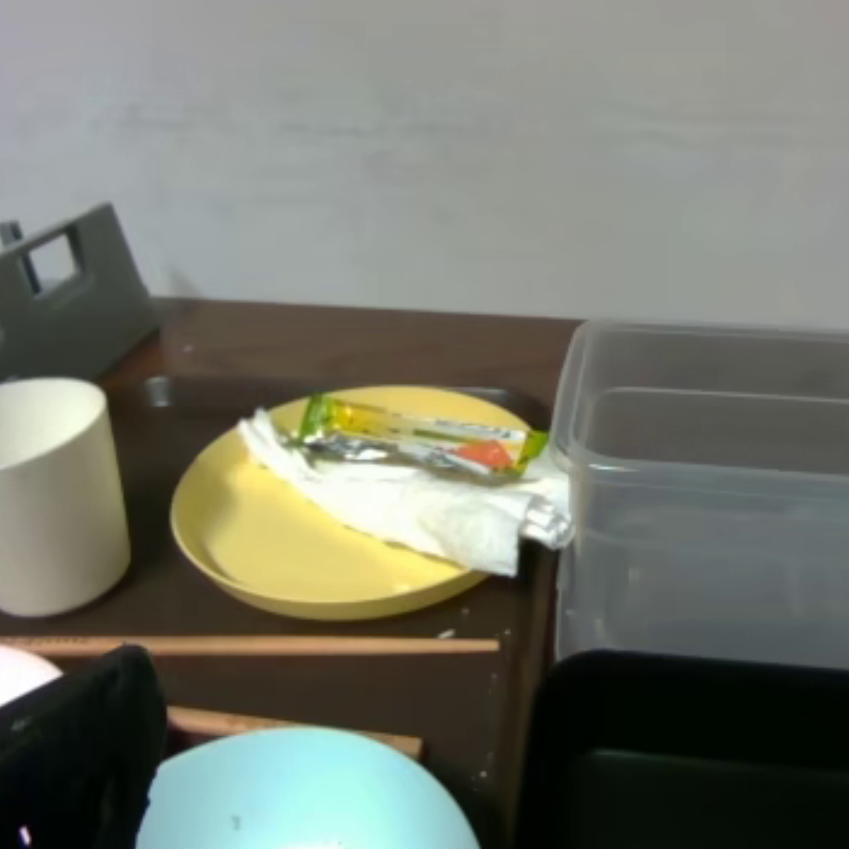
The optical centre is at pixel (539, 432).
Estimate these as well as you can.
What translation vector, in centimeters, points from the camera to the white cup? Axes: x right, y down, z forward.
-19.9, 3.0, 30.2
